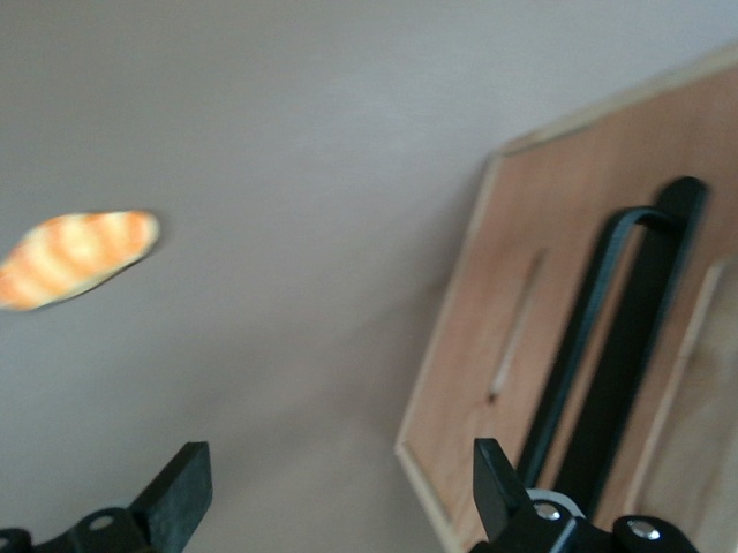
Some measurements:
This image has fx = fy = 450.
Query: Which of the two, the spot at pixel (293, 479) or the spot at pixel (631, 290), is further from the camera?
Result: spot at pixel (293, 479)
Query: Estimate how far the spot at pixel (481, 445) lies from the spot at pixel (371, 69) in the physical scene. In centimetres, please. Number only.
Result: 38.9
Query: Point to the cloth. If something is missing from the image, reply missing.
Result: missing
Query: In three-dimensional space, how far apart are the spot at pixel (642, 528) and the handle at (611, 358)? In centimetres, please. Number only. If something is missing from the image, reply missing.
Result: 13.3
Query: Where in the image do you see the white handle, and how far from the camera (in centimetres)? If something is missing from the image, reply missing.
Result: missing
